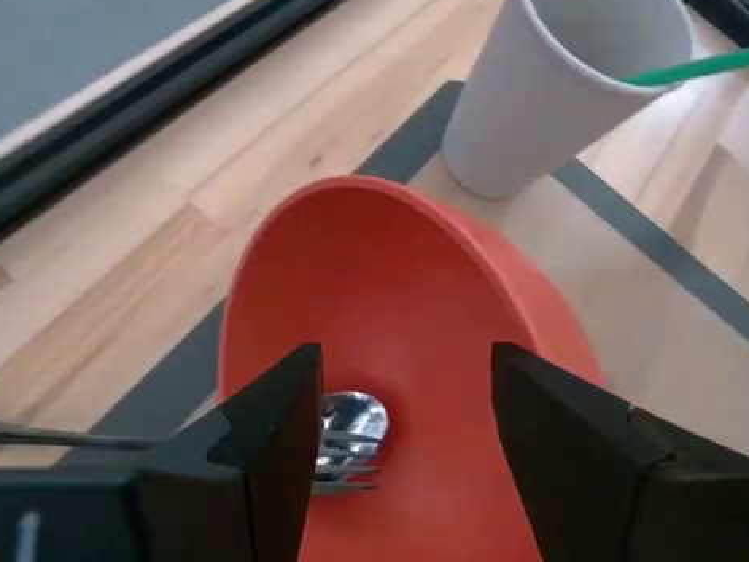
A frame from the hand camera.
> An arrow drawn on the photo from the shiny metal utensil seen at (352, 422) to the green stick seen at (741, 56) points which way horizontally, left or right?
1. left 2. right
2
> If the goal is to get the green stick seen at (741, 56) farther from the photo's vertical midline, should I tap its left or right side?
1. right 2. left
2
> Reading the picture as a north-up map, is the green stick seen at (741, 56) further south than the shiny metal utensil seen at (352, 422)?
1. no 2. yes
1
